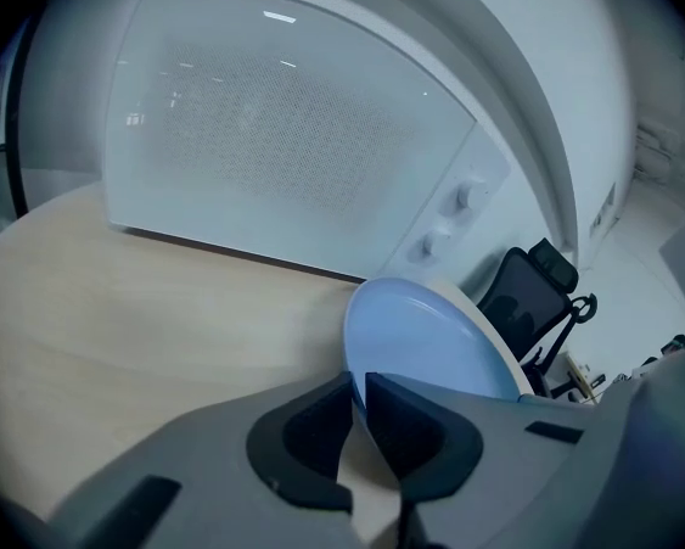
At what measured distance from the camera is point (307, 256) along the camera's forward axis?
0.21m

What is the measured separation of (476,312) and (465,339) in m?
0.27

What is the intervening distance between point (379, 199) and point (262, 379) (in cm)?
19.7

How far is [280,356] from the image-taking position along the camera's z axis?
141 mm

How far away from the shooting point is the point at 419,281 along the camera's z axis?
27.6 cm

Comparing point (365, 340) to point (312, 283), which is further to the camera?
point (312, 283)

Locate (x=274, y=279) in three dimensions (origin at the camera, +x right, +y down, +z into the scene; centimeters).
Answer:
(-7.8, 0.5, 20.6)

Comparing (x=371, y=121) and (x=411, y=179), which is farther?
(x=411, y=179)

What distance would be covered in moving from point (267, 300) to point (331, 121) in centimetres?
17.5

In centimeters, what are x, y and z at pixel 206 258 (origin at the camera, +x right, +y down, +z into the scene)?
(-15.3, -1.9, 18.3)

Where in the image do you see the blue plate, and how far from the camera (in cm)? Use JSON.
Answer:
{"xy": [426, 339], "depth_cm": 19.0}

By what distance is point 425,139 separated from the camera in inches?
5.85

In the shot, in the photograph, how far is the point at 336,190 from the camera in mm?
172

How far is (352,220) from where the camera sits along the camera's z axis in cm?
19.6

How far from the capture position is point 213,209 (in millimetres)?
158

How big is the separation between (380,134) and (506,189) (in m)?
0.92

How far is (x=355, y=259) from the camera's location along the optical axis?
23.0 cm

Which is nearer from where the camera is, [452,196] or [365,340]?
[365,340]
